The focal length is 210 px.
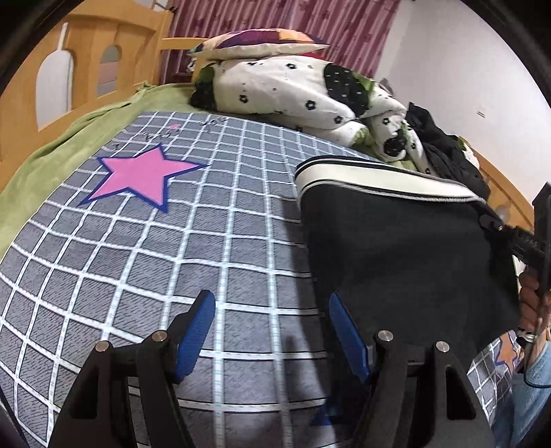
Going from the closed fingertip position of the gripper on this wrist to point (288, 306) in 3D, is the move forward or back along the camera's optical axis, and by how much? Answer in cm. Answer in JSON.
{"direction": "forward", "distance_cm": 3.9}

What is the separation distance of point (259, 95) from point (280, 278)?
0.455 metres

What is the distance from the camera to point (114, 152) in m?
0.255

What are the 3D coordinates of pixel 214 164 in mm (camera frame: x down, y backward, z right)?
(-111, -293, -86)

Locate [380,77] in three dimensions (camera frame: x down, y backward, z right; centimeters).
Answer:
(-190.8, -169.5, 127.0)

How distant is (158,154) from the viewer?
281 mm

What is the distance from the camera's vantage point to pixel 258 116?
0.504 meters

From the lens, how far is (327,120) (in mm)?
473

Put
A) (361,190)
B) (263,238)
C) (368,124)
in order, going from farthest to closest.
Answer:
(368,124) > (263,238) > (361,190)

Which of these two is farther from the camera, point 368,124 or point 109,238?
point 368,124

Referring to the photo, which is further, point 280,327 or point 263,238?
point 263,238

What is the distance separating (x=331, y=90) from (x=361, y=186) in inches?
17.01

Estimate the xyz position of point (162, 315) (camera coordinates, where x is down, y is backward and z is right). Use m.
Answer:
(0.055, -0.133, -0.080)

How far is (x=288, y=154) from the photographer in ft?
1.284

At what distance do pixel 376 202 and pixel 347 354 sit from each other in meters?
0.135

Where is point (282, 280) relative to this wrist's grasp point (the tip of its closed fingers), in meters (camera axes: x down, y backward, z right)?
(0.002, -0.056, 0.010)

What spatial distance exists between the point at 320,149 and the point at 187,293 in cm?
43.0

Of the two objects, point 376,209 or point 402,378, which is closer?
point 402,378

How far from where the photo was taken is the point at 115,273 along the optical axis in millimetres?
140

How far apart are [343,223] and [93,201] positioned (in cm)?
26.9

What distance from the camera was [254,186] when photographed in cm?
27.9

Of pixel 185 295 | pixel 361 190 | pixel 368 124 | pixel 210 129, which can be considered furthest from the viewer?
pixel 368 124

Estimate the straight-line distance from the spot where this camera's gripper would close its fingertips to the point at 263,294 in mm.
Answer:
43

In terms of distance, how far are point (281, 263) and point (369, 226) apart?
8.7 centimetres

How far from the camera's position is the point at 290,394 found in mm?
116

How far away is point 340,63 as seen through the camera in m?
1.635

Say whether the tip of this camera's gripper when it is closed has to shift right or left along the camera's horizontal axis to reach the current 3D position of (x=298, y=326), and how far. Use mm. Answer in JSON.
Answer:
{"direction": "right", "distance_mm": 21}
